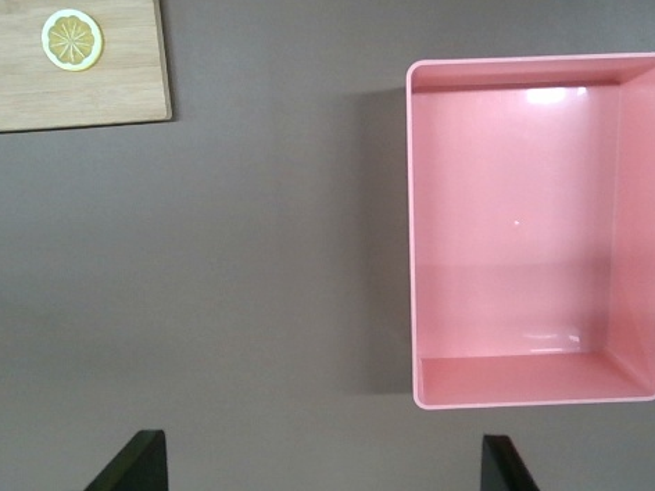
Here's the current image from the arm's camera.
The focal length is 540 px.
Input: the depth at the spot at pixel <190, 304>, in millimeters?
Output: 613 millimeters
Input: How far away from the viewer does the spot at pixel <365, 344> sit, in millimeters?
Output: 607 millimeters
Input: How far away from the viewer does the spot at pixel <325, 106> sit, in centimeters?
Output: 56.3 centimeters
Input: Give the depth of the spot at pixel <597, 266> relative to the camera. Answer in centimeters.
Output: 57.2 centimeters
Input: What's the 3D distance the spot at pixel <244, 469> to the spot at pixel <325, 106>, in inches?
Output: 17.0 inches
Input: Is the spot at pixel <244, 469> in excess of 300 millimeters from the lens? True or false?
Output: True
